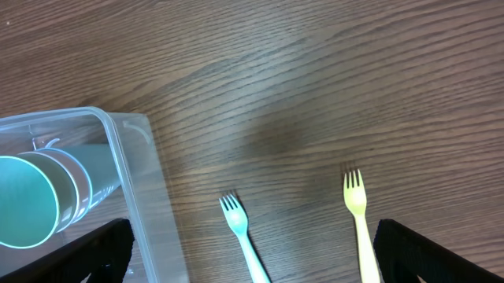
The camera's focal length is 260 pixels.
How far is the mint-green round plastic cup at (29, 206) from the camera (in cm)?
21.7
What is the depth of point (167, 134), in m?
0.313
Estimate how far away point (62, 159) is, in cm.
22.1
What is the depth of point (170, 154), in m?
0.317
